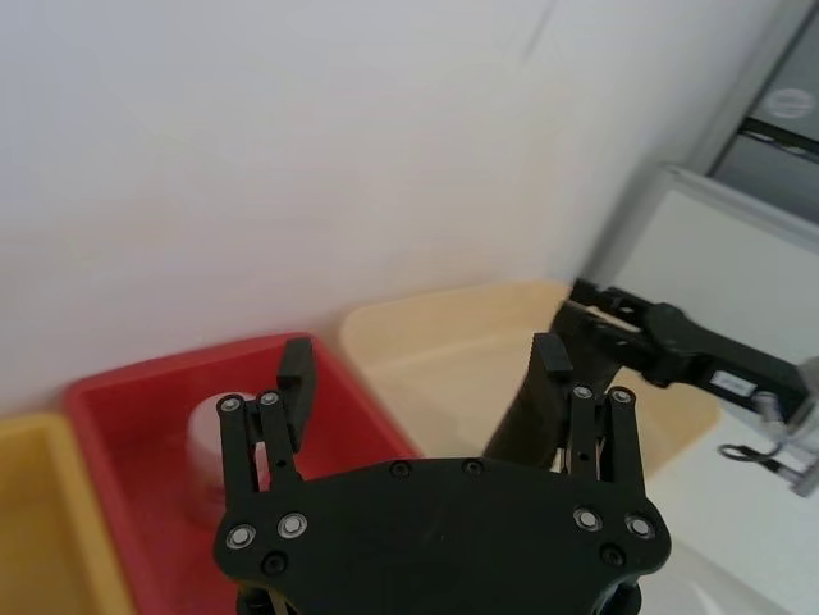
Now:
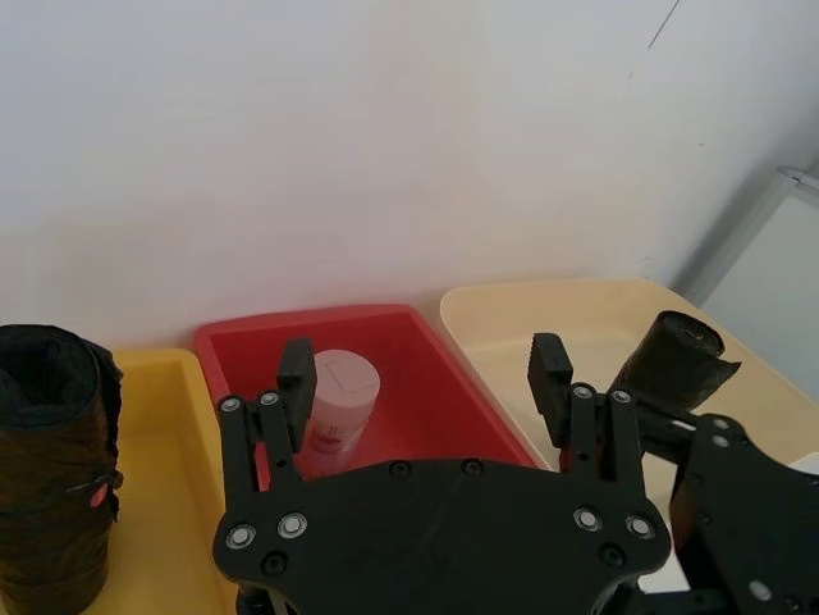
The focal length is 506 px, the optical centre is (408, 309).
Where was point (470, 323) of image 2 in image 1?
[375, 343]
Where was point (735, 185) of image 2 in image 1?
[622, 182]
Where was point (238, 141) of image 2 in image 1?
[84, 188]
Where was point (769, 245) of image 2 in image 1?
[658, 235]
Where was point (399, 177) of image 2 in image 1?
[280, 207]
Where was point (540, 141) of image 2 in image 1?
[427, 159]
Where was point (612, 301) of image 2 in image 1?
[516, 304]
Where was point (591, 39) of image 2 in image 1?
[466, 58]
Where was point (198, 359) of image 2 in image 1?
[70, 422]
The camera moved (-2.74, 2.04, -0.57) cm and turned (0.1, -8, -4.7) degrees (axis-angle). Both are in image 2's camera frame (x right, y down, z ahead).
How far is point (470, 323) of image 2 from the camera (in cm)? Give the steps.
Same point in image 1: (375, 343)
Lens distortion: small
Without the rotation = (375, 343) rotated by (-0.1, 8, 4.7) degrees = (443, 344)
Shift in x = 443 - 470 = -27 px
Pixels from centre = 443 - 408 = 35 px
Depth = (focal length · move right - pixels from centre · move ahead) / shift = (506 · (-2.74) - 35 · (-0.57)) / (-27) = (-1386.44 - (-19.95)) / (-27) = -1366.49 / (-27) = 50.6 cm
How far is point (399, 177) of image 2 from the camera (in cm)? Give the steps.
Same point in image 1: (280, 207)
Lens distortion: small
Without the rotation = (280, 207) rotated by (-0.1, 8, 4.7) degrees = (361, 203)
Shift in x = 361 - 399 = -38 px
Pixels from centre = 361 - 408 = -47 px
Depth = (focal length · move right - pixels from centre · move ahead) / shift = (506 · (-2.74) - (-47) · (-0.57)) / (-38) = (-1386.44 - 26.79) / (-38) = -1413.23 / (-38) = 37.2 cm
